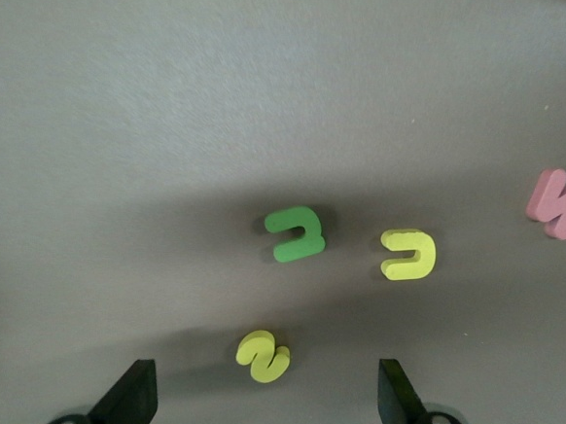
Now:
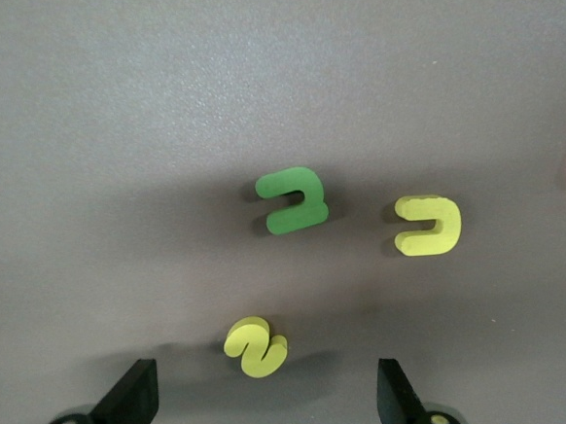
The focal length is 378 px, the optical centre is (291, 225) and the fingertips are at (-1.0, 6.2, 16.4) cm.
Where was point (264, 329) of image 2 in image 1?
[270, 341]
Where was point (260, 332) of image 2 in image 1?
[267, 344]
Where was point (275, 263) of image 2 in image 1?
[280, 285]
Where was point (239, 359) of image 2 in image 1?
[249, 366]
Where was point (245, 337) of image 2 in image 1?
[254, 348]
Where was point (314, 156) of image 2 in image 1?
[313, 196]
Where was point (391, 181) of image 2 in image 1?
[377, 217]
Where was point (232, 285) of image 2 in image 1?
[244, 303]
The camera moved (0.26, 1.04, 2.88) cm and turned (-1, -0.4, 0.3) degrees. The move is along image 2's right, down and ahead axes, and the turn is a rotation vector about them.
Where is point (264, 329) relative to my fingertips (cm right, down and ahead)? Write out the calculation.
Same point in image 1: (270, 341)
Lens distortion: small
With the camera's turn undone = (270, 341) rotated by (1, 0.4, -0.3) degrees = (273, 334)
Shift in x = 273 − 264 = 9 px, too small to triangulate
Depth by eye ≈ 15.2 cm
Right of the camera = (x − centre x) × depth ÷ focal length = (264 − 291) × 15.2 ÷ 378 = -1.1 cm
Down from the camera = (y − centre y) × depth ÷ focal length = (329 − 225) × 15.2 ÷ 378 = 4.2 cm
From the fingertips = (right, down, depth) − fingertips = (-1.1, 4.2, 15.2) − (-1.0, 6.2, 16.4) = (-0.1, -2.0, -1.2) cm
Between the fingers? no
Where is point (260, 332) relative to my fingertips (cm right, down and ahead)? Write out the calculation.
Same point in image 1: (267, 344)
Lens distortion: small
With the camera's turn undone = (267, 344) rotated by (1, 0.4, -0.3) degrees = (270, 337)
Shift in x = 270 − 260 = 10 px
Pixels from centre = 270 − 291 = -21 px
Depth = (focal length × move right − pixels from centre × move ahead) ÷ shift = (378 × 0.26 − (-21) × 2.88) ÷ 10 = (98.28 − (-60.48)) ÷ 10 = 158.76 ÷ 10 = 15.9 cm
Right of the camera = (x − centre x) × depth ÷ focal length = (260 − 291) × 15.9 ÷ 378 = -1.3 cm
Down from the camera = (y − centre y) × depth ÷ focal length = (332 − 225) × 15.9 ÷ 378 = 4.5 cm
From the fingertips = (right, down, depth) − fingertips = (-1.3, 4.5, 15.9) − (-1.0, 6.2, 16.4) = (-0.3, -1.7, -0.5) cm
Between the fingers? maybe
